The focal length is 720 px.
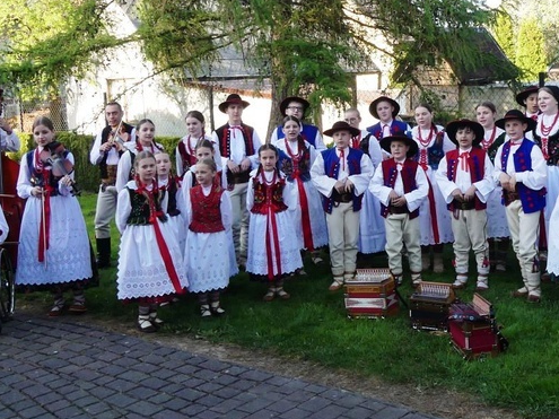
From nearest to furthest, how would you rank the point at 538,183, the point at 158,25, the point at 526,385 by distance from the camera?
the point at 526,385, the point at 538,183, the point at 158,25

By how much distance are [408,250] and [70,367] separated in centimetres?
348

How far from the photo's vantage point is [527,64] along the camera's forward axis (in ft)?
111

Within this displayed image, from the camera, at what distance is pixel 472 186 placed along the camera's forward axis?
7.01m

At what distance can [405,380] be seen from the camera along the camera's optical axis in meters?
5.19

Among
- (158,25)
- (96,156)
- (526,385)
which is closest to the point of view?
(526,385)

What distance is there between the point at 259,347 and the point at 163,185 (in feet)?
5.87

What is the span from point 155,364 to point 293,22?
212 inches

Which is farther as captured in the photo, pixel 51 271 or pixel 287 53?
pixel 287 53

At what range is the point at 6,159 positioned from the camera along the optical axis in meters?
7.91

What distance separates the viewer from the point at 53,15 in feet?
72.6

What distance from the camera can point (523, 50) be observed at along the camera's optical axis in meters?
34.1

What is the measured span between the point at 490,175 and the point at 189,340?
10.9ft

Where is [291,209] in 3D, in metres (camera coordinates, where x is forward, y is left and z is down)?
(7.39, -0.13, 0.00)

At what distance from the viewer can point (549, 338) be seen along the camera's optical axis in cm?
573

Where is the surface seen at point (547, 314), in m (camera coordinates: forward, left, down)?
(6.28, -2.39, 0.94)

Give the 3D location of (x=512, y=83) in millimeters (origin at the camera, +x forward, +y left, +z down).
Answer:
(10045, -3312, -1803)

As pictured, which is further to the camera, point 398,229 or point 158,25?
point 158,25

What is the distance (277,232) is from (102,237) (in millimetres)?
2919

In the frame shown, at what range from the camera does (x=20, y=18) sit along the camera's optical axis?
976 inches

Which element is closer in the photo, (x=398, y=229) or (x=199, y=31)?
(x=398, y=229)

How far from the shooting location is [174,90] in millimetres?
11727

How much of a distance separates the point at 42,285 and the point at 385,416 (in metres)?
4.10
